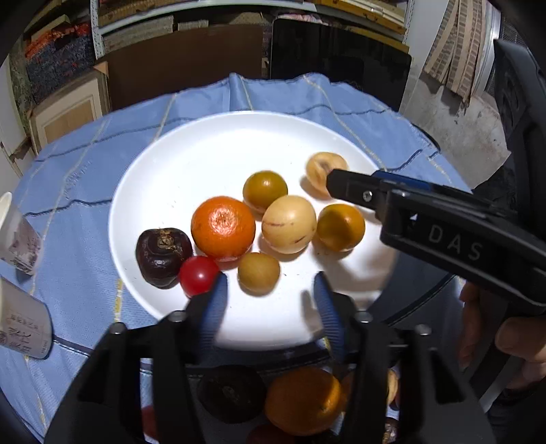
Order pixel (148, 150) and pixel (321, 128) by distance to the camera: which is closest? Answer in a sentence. Of pixel (148, 150) and pixel (321, 128), the shallower in depth is pixel (148, 150).
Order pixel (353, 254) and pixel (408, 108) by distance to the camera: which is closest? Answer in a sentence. Of pixel (353, 254) and pixel (408, 108), the shallower in depth is pixel (353, 254).
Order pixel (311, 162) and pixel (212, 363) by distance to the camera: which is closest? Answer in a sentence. Of pixel (311, 162) and pixel (212, 363), the shallower in depth is pixel (212, 363).
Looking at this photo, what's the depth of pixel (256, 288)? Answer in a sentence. The scene depth at pixel (256, 288) is 5.0 inches.
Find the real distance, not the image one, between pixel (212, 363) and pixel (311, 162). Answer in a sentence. Pixel (311, 162) lies at a distance from pixel (212, 363) of about 7.3 inches.
